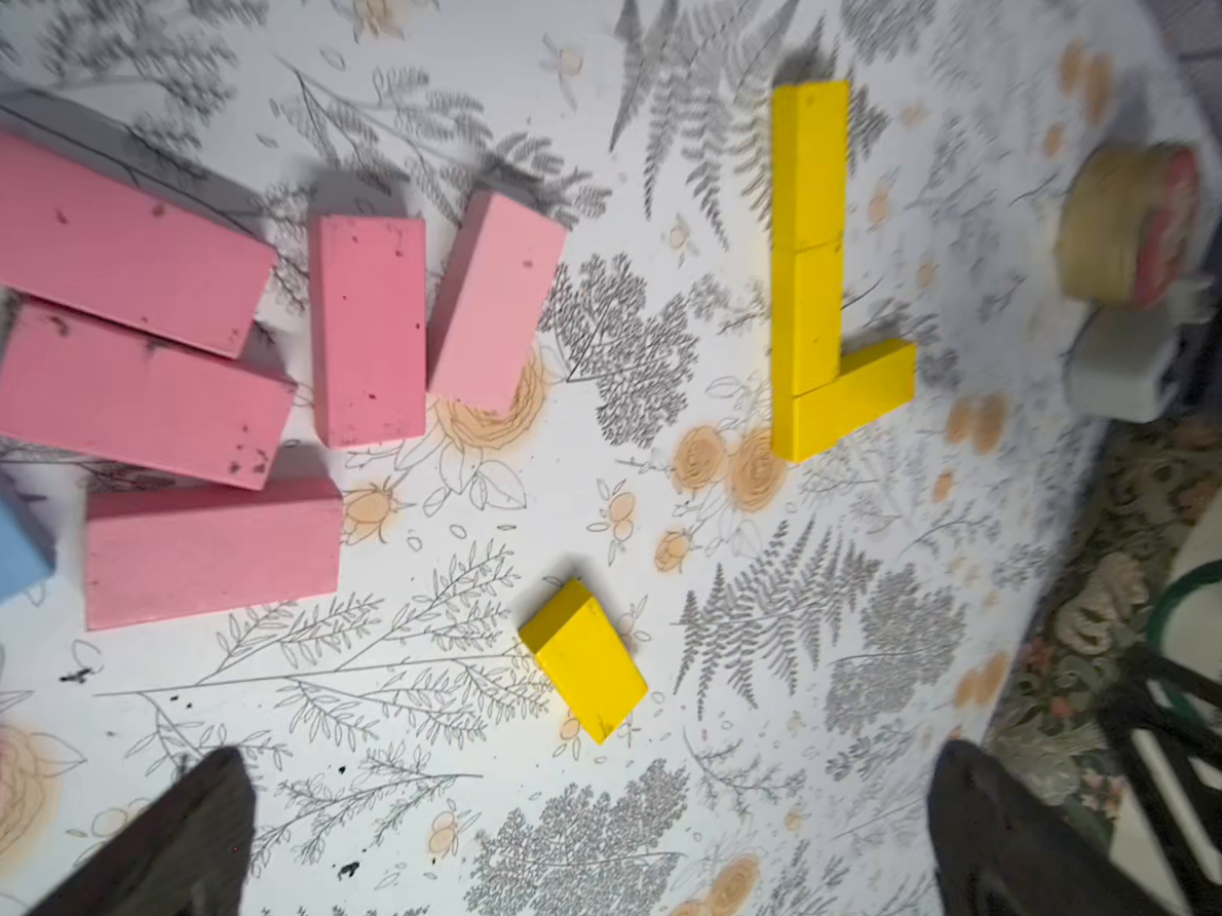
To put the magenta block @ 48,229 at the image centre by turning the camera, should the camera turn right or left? Left
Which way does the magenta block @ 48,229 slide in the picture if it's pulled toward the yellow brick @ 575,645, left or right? Right
